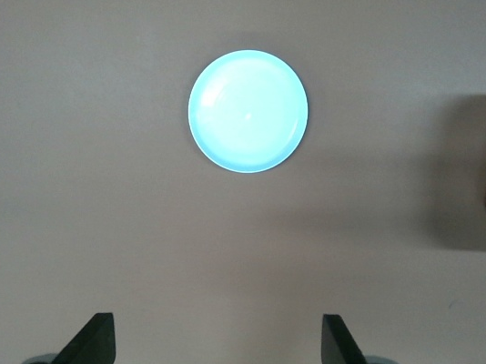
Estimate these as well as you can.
The gripper, to aim squarely at the blue plate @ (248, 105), must move in the image up.
The left/right gap between the gripper fingers and the blue plate measures 2.3 centimeters to the right.
